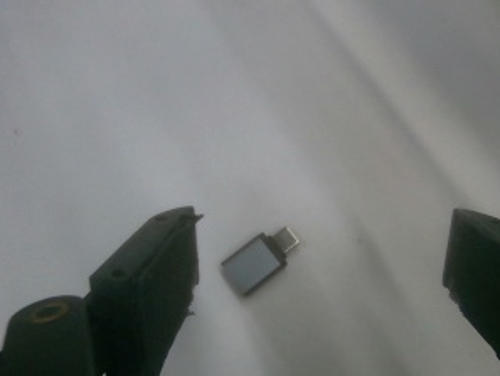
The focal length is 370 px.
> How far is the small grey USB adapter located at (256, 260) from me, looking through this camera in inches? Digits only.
5.0
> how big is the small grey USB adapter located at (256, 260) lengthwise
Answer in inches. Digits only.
1.1
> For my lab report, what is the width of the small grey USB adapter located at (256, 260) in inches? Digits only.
0.5
